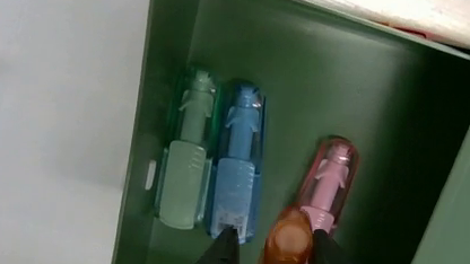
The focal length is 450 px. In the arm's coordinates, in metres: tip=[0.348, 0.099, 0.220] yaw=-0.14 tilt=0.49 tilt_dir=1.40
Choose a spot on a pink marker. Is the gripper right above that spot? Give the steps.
Pink marker: at (327, 183)
Spot straight below the gripper: (271, 151)
Error right in the picture: about 0.028 m
Error up in the picture: about -0.013 m
Picture right, in the arm's axes = (cos(yaw), sin(yaw)) = (cos(-0.14), sin(-0.14)) = (0.990, -0.140)
Picture up, in the arm's axes = (-sin(yaw), cos(yaw)) = (0.140, 0.990)
Move = error right * picture right + error up * picture up = 0.028 * (0.990, -0.140) + (-0.013) * (0.140, 0.990) = (0.026, -0.017) m
Target = tip + move = (0.348, 0.099) + (0.026, -0.017) = (0.374, 0.082) m
Length of the move = sqrt(0.026^2 + (-0.017)^2) = 0.031 m
Lined up (within 0.02 m)? 0.031 >= 0.02, so no
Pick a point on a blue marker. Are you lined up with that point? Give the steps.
Blue marker: at (236, 188)
Spot straight below the gripper: (271, 151)
Error right in the picture: about -0.018 m
Error up in the picture: about -0.016 m
Picture right, in the arm's axes = (cos(yaw), sin(yaw)) = (cos(-0.14), sin(-0.14)) = (0.990, -0.140)
Picture up, in the arm's axes = (-sin(yaw), cos(yaw)) = (0.140, 0.990)
Move = error right * picture right + error up * picture up = -0.018 * (0.990, -0.140) + (-0.016) * (0.140, 0.990) = (-0.020, -0.013) m
Target = tip + move = (0.348, 0.099) + (-0.020, -0.013) = (0.328, 0.086) m
Length of the move = sqrt((-0.020)^2 + (-0.013)^2) = 0.024 m
Lined up (within 0.02 m)? 0.024 >= 0.02, so no
